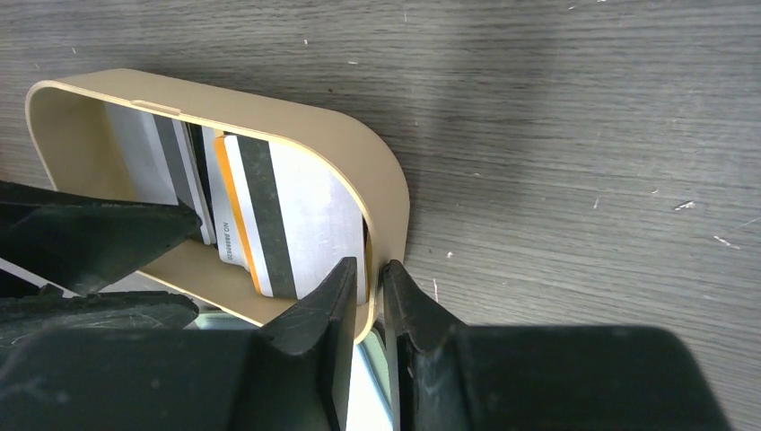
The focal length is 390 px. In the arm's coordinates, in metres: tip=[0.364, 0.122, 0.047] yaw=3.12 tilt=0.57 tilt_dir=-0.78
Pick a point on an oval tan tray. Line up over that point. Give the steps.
Oval tan tray: pixel (70, 129)
Going straight down, the gripper lands at: (401, 226)
Error right in the image ≈ -0.169 m
Error up in the image ≈ 0.034 m
Image right, in the arm's axes = (cos(yaw), sin(yaw)) = (cos(3.12), sin(3.12)) = (-1.000, 0.022)
Image up, in the arm's axes = (-sin(yaw), cos(yaw)) = (-0.022, -1.000)
Move = error right * image right + error up * image up = -0.169 * (-1.000, 0.022) + 0.034 * (-0.022, -1.000) = (0.168, -0.038) m
Goal = tip + move = (0.364, 0.122) + (0.168, -0.038) = (0.532, 0.084) m
Length of the move = sqrt(0.168^2 + (-0.038)^2) = 0.172 m
Lined up to begin with (within 0.02 m)? 0.172 >= 0.02, so no
